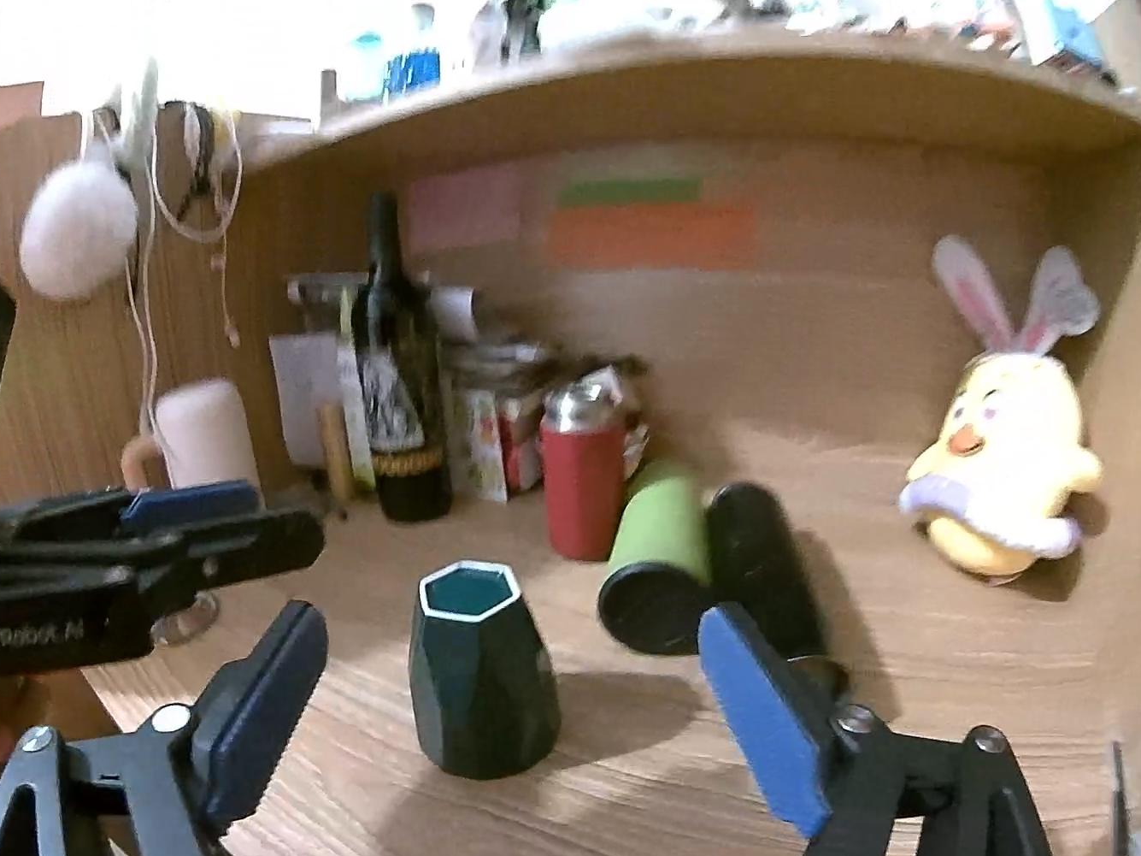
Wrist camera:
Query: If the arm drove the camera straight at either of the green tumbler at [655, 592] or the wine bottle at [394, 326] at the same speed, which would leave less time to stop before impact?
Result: the green tumbler
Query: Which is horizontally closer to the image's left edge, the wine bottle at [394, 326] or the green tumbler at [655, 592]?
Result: the wine bottle
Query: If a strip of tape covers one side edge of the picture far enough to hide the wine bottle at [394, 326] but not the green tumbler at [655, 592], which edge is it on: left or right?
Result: left
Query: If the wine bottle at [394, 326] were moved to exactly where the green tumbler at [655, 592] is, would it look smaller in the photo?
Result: no
